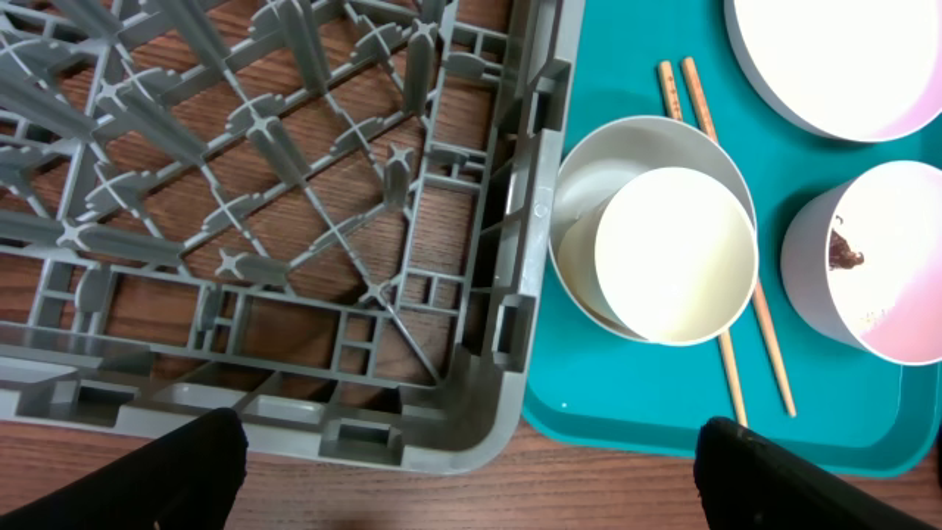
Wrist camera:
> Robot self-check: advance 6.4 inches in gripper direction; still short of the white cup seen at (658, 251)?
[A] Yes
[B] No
[B]
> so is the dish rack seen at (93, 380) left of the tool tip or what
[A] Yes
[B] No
[A]
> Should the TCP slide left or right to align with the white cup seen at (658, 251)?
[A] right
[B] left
[A]
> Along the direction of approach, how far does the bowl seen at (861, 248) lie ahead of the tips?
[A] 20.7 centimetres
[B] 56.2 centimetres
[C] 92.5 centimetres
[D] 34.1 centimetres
[A]
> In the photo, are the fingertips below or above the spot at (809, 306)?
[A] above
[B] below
[B]
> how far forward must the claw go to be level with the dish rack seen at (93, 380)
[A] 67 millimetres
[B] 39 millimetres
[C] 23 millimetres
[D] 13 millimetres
[A]
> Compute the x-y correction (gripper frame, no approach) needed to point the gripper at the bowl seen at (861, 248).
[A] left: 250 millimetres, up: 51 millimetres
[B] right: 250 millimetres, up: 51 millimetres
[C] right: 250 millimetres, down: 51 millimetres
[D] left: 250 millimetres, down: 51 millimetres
[C]
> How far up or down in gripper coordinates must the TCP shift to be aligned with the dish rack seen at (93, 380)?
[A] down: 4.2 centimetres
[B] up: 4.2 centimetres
[A]
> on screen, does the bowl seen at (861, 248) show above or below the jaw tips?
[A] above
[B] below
[A]
